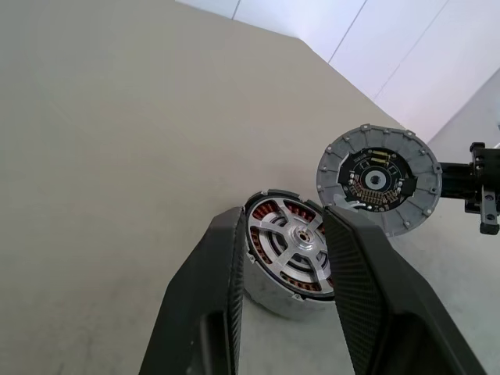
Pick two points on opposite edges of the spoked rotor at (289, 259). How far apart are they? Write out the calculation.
True span ≈ 8.3 cm
Opposite edges: (289, 192), (289, 318)
Apparent span = 318 − 192 = 126 px
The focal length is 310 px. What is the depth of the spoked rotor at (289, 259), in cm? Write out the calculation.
Distance = focal length × true span / apparent span = 310 × 8.3 / 126 = 20.4 cm
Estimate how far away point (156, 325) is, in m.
0.061
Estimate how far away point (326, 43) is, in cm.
84.4
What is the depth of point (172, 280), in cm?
6.8
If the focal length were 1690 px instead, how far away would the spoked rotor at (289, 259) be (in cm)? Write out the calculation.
Distance = focal length × true span / apparent span = 1690 × 8.3 / 126 = 111.3 cm
